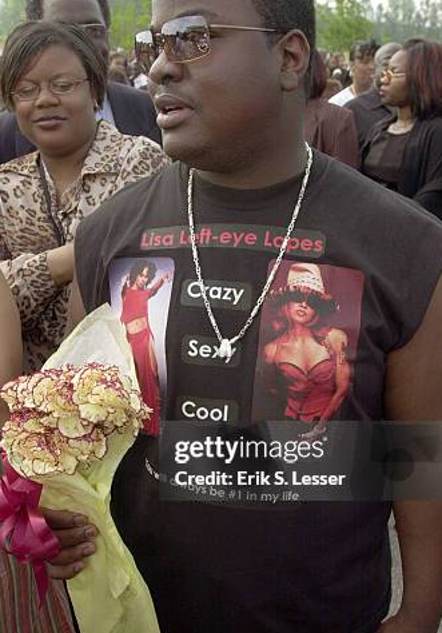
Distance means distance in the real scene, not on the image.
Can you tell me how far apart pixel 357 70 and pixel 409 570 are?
7325 mm

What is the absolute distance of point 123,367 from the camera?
3.97 ft

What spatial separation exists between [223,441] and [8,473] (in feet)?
1.21

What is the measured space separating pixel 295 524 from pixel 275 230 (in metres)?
0.53

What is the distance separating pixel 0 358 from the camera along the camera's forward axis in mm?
1500

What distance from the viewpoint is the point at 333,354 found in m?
1.26

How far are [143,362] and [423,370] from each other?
500mm

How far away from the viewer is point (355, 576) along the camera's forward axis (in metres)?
1.41

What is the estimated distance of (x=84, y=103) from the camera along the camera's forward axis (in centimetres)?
221

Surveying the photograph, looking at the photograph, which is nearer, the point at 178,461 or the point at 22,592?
the point at 178,461

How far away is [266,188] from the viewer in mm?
1322

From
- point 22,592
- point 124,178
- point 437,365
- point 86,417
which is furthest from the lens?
point 124,178

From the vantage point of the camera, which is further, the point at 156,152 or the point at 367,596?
the point at 156,152

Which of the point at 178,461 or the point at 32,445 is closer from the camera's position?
the point at 32,445

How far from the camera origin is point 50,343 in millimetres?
2185

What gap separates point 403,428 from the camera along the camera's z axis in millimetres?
1360

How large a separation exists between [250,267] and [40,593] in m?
0.73

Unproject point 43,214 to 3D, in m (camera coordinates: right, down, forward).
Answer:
(-0.52, -0.30, 2.17)

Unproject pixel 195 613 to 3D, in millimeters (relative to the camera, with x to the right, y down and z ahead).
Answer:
(-49, 568, 1400)

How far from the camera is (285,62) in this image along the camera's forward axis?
4.23 ft

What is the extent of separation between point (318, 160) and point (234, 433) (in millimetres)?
525

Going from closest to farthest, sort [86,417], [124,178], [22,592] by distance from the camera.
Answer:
[86,417], [22,592], [124,178]

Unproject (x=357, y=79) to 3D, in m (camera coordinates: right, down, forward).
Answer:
(1.46, -2.55, 7.96)
